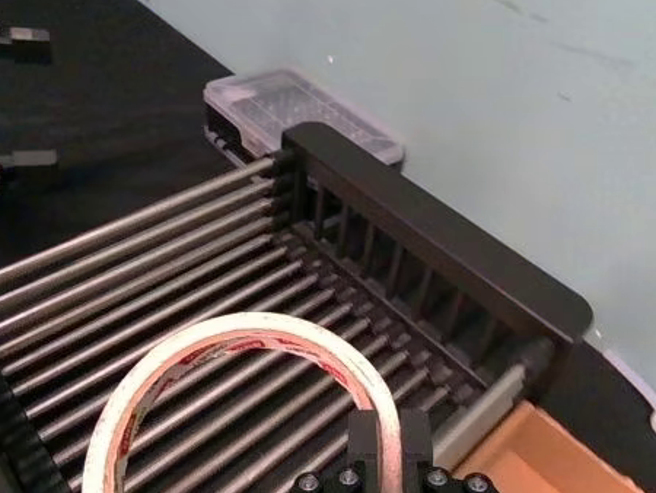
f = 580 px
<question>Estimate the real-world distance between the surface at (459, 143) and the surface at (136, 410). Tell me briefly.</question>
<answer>Around 11.6in, point to point.</answer>
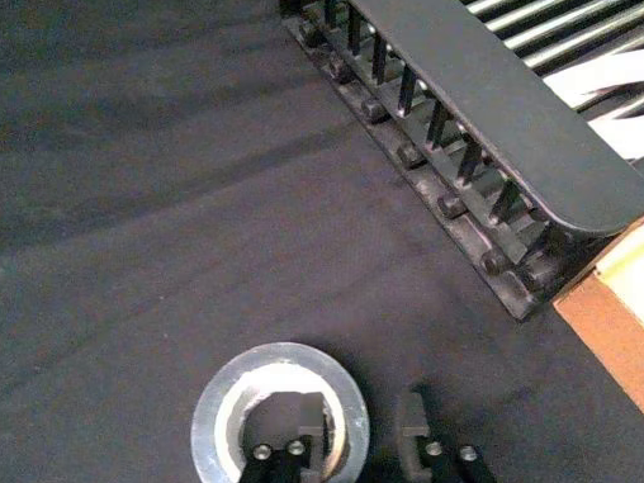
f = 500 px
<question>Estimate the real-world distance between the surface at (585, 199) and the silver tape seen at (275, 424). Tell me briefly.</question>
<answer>Around 5.2in, point to point.</answer>
